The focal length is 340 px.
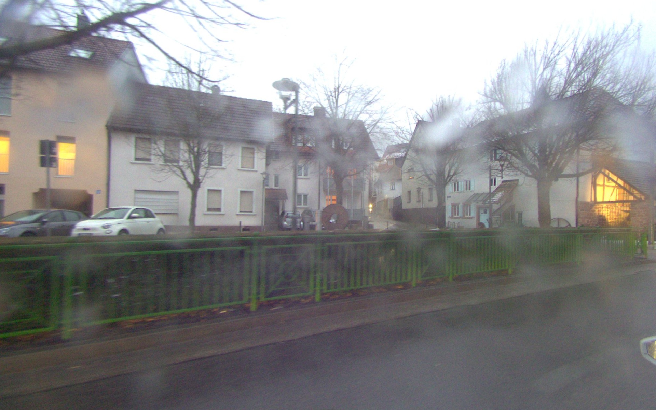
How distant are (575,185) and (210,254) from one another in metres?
25.3

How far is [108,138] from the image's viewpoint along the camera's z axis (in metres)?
20.0

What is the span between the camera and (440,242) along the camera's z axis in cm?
666

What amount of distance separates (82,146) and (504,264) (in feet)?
72.2

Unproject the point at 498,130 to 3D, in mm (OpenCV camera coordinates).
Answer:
(5466, -2397, 10938)

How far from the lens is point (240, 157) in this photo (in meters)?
23.2

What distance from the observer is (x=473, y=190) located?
30234 mm

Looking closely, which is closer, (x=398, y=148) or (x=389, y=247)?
(x=389, y=247)

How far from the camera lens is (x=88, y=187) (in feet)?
63.5

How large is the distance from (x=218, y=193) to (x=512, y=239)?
18868 millimetres

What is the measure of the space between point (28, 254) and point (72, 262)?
37 cm

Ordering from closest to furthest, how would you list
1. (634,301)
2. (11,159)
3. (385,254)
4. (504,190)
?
(385,254), (634,301), (11,159), (504,190)

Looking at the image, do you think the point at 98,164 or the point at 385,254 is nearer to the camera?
the point at 385,254

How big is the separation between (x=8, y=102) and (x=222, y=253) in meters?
21.9

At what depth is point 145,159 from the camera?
20737 millimetres

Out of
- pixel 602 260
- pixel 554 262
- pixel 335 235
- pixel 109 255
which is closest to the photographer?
pixel 109 255

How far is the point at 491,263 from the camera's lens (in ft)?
24.6

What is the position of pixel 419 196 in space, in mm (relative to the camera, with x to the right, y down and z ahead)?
(10887, -1248, 41217)

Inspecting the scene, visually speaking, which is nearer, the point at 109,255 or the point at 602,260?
the point at 109,255

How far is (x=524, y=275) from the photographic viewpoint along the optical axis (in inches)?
294

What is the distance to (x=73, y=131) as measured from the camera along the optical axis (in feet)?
62.8

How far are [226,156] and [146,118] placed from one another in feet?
31.7

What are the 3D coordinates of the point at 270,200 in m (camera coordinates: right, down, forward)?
(-5.58, -0.68, 31.36)
